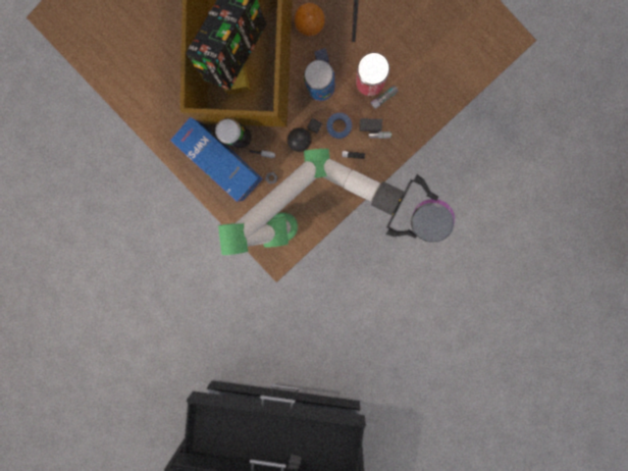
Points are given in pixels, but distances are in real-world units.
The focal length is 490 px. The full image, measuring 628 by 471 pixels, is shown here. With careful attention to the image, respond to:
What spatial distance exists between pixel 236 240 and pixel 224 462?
1.187 meters

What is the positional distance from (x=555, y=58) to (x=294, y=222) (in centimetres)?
149.7

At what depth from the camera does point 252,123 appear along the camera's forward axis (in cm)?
110.3

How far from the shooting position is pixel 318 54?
1.100 meters

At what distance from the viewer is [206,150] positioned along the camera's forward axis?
3.586ft

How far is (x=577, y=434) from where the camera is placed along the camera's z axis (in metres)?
2.111

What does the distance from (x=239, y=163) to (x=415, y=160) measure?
3.726ft

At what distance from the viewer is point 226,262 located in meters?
2.137

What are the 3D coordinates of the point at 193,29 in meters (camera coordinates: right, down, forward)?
(-0.253, -0.433, 1.022)

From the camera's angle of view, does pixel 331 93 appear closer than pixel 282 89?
No

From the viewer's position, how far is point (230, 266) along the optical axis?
84.16 inches

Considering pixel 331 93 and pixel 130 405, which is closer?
pixel 331 93

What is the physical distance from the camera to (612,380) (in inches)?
81.89

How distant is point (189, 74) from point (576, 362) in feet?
6.429

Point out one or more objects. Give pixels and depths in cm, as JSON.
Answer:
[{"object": "can", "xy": [433, 221], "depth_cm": 96.8}, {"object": "block", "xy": [371, 125], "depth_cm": 109.5}, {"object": "box", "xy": [227, 40], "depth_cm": 91.0}, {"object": "battery", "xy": [384, 96], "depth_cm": 110.8}]

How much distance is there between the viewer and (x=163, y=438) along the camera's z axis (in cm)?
223.1

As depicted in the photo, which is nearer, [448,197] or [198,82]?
[198,82]

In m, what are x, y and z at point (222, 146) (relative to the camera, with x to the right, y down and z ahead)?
(-0.206, -0.199, 1.090)
